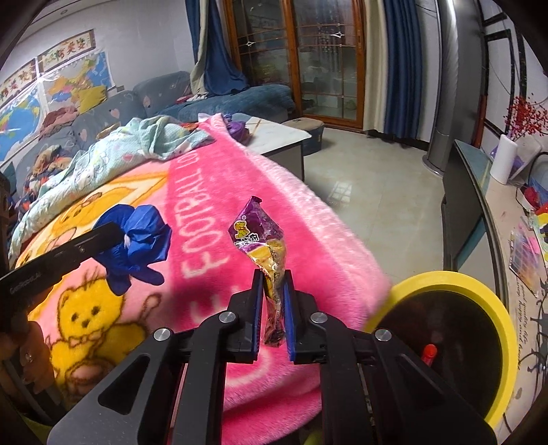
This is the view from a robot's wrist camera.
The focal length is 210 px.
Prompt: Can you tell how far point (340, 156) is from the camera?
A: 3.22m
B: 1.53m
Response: B

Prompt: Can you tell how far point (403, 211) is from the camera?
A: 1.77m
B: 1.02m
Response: B

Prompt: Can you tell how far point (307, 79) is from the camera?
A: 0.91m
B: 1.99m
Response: B

